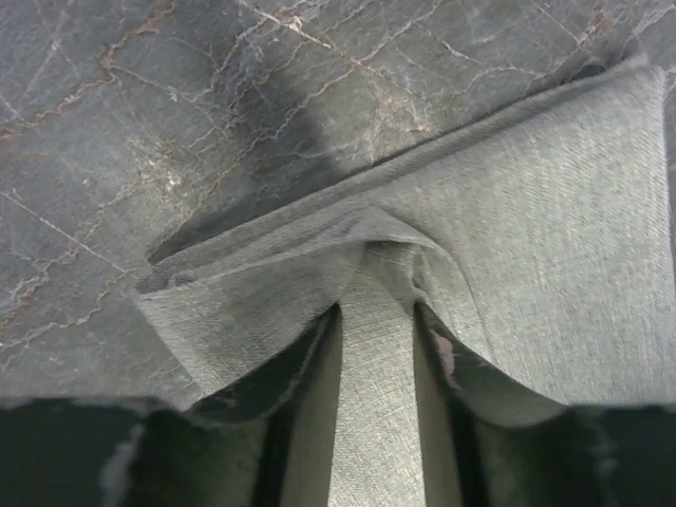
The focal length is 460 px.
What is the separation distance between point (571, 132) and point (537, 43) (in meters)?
0.029

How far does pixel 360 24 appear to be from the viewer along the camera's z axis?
0.120 metres

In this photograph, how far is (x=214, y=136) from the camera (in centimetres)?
12.8

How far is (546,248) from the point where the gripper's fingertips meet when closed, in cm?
6.5

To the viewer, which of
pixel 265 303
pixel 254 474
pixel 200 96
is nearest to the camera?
pixel 254 474

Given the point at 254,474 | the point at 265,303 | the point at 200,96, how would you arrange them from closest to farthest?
the point at 254,474, the point at 200,96, the point at 265,303

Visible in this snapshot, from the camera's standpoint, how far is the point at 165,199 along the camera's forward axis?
0.133 metres

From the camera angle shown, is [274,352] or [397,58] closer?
[397,58]

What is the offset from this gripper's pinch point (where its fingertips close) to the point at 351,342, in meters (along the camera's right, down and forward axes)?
(-0.008, 0.012, 0.011)

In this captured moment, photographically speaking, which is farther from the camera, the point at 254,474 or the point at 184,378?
the point at 184,378

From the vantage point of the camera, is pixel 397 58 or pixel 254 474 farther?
pixel 397 58

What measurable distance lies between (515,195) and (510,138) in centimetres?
1.9

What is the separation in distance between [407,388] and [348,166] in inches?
3.50

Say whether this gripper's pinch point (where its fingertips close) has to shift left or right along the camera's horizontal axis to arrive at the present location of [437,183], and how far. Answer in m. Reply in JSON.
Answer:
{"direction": "right", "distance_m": 0.018}

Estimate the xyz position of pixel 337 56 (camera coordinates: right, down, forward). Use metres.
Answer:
(0.000, -0.053, 0.123)

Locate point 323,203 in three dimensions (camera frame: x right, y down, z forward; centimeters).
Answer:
(-0.4, -1.5, 13.8)

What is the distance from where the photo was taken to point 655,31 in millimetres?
131

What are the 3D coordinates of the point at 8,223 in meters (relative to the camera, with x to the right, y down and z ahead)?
(-0.087, -0.008, 0.130)

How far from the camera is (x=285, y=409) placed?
68mm

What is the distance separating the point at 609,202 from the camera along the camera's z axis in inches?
5.92

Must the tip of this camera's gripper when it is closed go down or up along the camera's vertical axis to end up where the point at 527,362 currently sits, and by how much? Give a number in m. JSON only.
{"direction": "down", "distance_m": 0.025}

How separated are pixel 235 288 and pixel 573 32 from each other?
0.415 feet

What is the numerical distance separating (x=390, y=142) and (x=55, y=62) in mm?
86

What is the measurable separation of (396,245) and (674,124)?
0.105 m

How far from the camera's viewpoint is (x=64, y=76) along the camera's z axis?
0.117 metres

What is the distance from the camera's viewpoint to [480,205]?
0.144 metres

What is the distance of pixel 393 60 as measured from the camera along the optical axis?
125 mm
